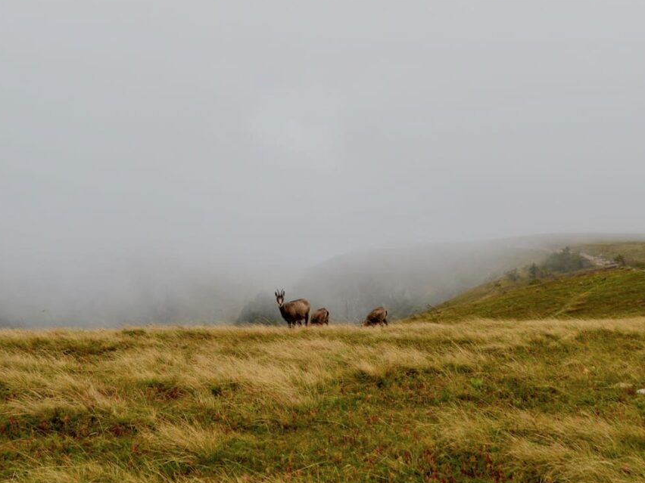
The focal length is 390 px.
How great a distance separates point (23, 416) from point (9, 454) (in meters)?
1.77

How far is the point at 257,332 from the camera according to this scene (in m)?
18.7

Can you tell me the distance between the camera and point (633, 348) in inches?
534

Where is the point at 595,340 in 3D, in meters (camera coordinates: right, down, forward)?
(10.84, 3.98, 15.43)

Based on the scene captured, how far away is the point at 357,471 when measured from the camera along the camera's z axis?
552 centimetres

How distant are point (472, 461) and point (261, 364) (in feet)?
23.7

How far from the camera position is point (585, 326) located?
19.0 meters

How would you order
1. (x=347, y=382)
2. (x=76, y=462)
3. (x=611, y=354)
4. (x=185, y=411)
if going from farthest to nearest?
1. (x=611, y=354)
2. (x=347, y=382)
3. (x=185, y=411)
4. (x=76, y=462)

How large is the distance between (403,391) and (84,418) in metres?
6.93

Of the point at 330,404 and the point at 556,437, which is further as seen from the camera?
the point at 330,404

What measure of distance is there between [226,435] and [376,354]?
6962mm

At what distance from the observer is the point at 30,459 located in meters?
5.91

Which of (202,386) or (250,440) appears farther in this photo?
(202,386)

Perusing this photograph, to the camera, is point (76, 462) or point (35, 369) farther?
point (35, 369)

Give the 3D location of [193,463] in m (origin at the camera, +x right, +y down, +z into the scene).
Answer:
(-1.95, 3.38, 5.85)

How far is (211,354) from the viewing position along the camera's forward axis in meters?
13.5

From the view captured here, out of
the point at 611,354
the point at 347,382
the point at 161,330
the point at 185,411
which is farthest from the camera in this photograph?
the point at 161,330

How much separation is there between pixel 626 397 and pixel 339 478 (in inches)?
272

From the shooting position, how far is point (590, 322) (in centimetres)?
2110

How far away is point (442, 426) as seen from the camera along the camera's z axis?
696cm

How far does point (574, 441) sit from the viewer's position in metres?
6.09

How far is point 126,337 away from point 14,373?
7.05m

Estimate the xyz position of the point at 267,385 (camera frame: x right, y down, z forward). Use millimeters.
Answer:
(-1328, 3521, 9382)
